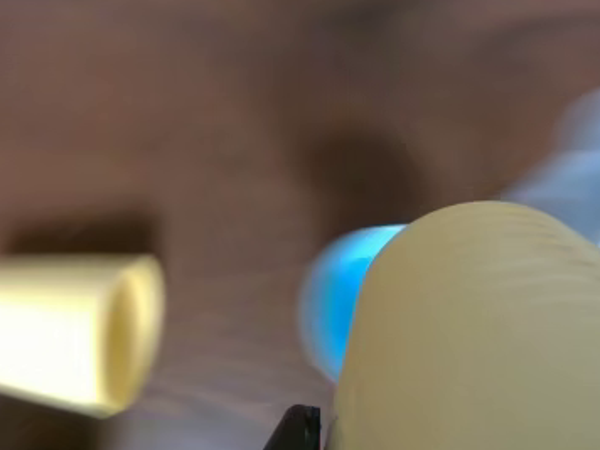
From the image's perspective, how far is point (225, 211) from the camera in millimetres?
345

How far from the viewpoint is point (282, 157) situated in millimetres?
352

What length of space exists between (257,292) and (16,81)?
20.2cm

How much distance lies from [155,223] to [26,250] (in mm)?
79

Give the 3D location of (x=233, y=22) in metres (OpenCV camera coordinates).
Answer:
(-0.044, -0.133, 0.364)

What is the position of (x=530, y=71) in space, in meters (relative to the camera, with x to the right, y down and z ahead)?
(0.156, -0.104, 0.369)

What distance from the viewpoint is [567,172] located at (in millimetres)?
358

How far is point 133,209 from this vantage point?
341 mm

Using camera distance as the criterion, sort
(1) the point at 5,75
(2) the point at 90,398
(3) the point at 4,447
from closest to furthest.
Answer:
(2) the point at 90,398
(3) the point at 4,447
(1) the point at 5,75

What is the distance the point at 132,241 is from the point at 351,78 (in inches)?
6.90

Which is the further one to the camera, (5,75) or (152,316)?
(5,75)

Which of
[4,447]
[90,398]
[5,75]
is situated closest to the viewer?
[90,398]

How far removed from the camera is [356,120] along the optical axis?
35.8 cm

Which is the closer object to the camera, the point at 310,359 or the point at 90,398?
the point at 90,398

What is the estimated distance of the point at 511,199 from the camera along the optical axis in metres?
0.352

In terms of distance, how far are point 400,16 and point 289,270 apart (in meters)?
0.187

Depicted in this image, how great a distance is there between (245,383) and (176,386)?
4.1cm

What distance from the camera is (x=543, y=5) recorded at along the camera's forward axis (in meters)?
0.376

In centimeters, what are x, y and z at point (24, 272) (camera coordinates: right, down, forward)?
(-14.1, 2.4, 28.3)

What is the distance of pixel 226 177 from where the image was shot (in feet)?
1.142

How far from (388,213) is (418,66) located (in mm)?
102

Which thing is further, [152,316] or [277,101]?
[277,101]

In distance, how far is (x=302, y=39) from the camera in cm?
36.5
